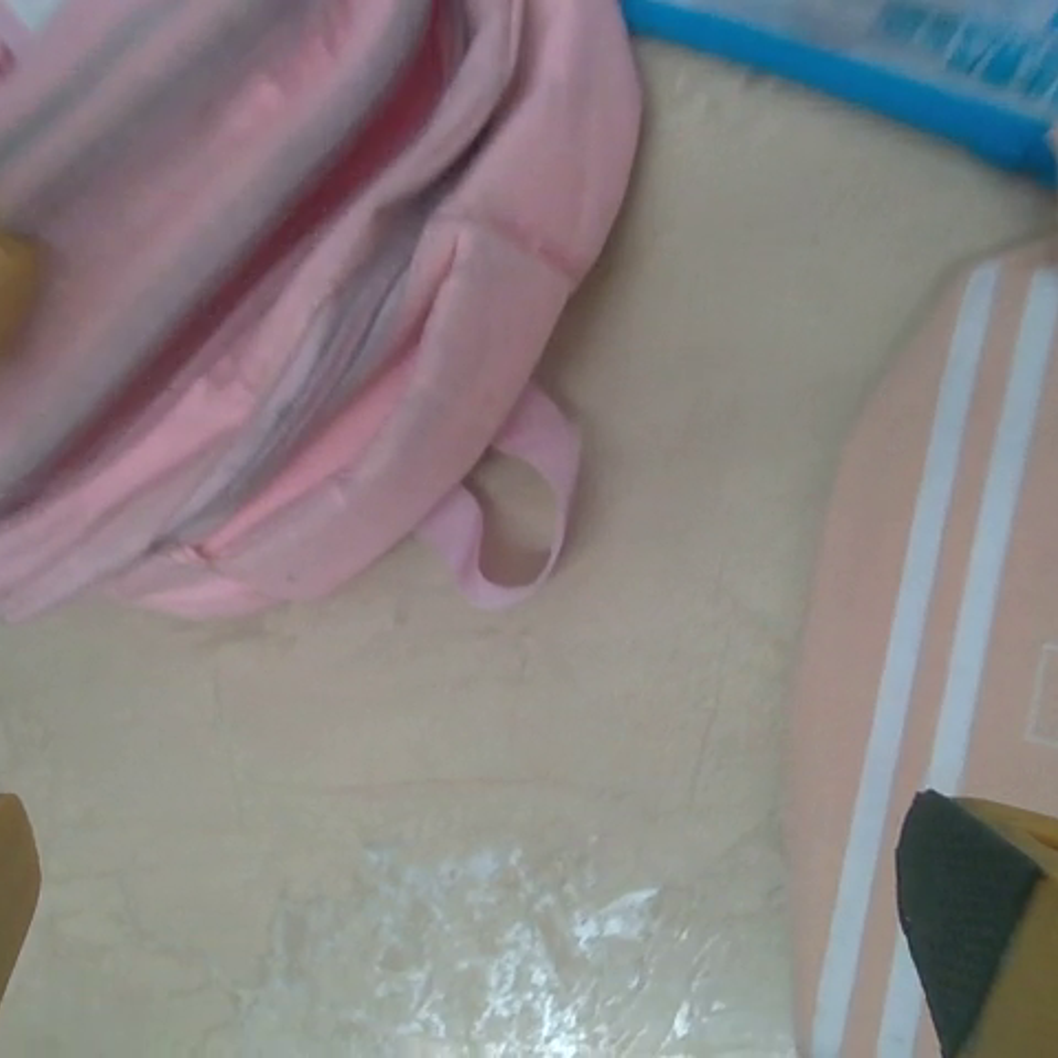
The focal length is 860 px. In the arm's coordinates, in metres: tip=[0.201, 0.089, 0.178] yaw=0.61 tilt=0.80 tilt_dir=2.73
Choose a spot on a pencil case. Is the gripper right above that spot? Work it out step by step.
Pencil case: pixel (997, 664)
Spot straight below the gripper: (763, 762)
Gap right in the image ≈ 0.057 m
Gap up in the image ≈ 0.024 m
Image right, in the arm's axes = (cos(yaw), sin(yaw)) = (cos(0.61), sin(0.61)) = (0.820, 0.573)
Image up, in the arm's axes = (-sin(yaw), cos(yaw)) = (-0.573, 0.820)
Move = gap right × image right + gap up × image up = 0.057 × (0.820, 0.573) + 0.024 × (-0.573, 0.820) = (0.033, 0.052) m
Goal = tip + move = (0.201, 0.089) + (0.033, 0.052) = (0.234, 0.141) m
Length of the move = √(0.033² + 0.052²) = 0.062 m
Lined up (within 0.02 m)? 0.062 ≥ 0.02, so no
